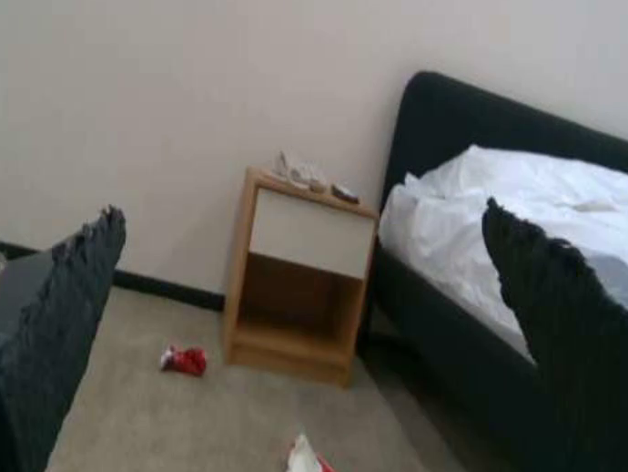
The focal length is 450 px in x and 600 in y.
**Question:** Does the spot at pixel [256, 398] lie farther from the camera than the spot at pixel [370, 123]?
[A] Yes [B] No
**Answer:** B

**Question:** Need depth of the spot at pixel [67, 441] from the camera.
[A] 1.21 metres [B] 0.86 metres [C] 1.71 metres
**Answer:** B

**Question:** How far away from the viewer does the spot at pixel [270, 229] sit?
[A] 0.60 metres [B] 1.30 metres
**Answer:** B

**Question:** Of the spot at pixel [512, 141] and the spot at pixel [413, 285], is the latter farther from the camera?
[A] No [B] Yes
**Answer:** A

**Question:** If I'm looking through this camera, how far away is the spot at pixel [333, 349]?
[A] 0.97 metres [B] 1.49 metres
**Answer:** B

